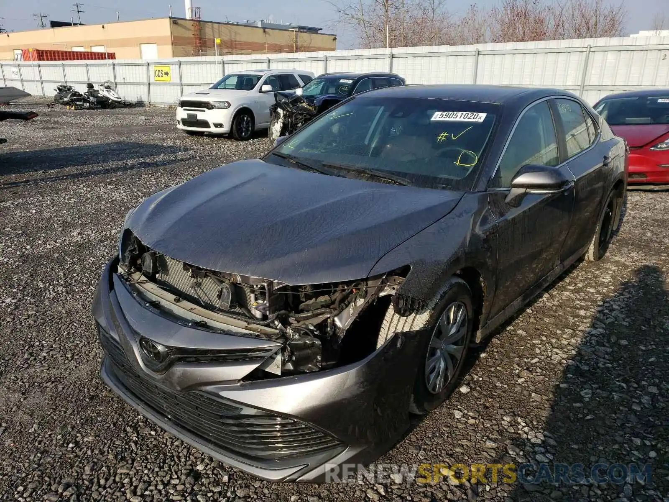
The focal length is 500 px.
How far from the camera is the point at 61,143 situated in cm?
1257

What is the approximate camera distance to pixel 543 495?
7.24 ft

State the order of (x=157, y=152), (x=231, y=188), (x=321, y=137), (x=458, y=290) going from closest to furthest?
(x=458, y=290) < (x=231, y=188) < (x=321, y=137) < (x=157, y=152)

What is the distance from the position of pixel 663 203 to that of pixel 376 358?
7054 millimetres

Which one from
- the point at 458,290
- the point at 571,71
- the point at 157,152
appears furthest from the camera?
the point at 571,71

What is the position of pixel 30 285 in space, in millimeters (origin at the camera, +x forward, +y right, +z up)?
(4320, -2650, -301)

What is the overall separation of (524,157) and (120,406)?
2889 millimetres

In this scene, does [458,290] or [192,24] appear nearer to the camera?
[458,290]

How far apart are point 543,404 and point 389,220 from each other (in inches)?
56.4

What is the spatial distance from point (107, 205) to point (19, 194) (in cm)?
172

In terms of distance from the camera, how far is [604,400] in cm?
284

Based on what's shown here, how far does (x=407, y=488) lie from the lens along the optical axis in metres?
2.24

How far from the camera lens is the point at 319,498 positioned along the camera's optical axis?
219 cm

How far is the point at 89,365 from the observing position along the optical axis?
10.3 ft

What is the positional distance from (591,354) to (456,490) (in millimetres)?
1652

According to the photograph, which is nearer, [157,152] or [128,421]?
[128,421]

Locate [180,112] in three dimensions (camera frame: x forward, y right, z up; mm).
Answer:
(13234, -4124, 3700)

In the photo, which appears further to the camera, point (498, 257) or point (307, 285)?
point (498, 257)

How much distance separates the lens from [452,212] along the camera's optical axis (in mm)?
2586

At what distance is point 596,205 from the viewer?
4.27 m

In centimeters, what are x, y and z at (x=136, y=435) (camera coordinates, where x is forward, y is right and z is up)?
(256, -102, -95)

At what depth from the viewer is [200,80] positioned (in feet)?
77.7

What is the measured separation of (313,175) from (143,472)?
1.87 metres
